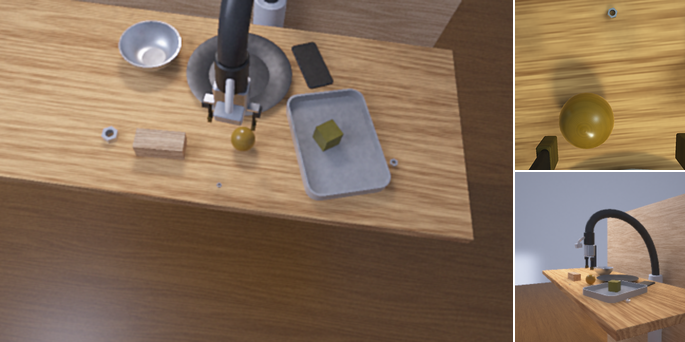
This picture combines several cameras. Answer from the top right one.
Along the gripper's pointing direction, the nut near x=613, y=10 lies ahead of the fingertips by 80 mm.
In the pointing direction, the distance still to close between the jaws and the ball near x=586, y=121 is 28 mm.
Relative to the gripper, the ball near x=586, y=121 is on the left.
